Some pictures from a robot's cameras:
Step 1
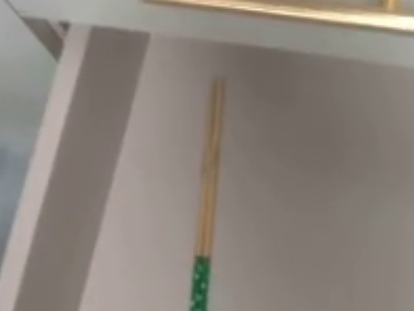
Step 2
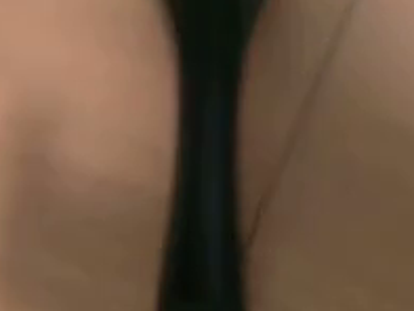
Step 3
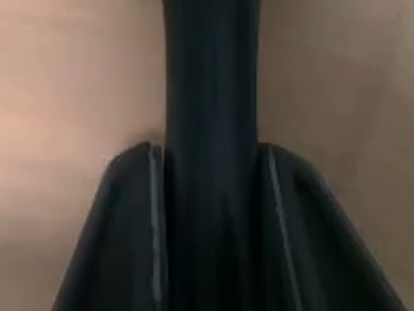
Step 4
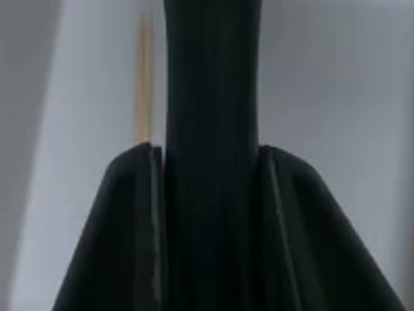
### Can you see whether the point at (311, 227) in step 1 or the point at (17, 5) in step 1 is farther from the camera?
The point at (311, 227) in step 1 is the more distant one.

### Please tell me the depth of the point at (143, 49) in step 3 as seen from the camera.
It's about 147 mm away.

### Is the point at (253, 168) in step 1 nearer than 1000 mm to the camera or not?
yes

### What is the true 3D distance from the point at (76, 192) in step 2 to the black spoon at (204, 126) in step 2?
I get 40 mm.

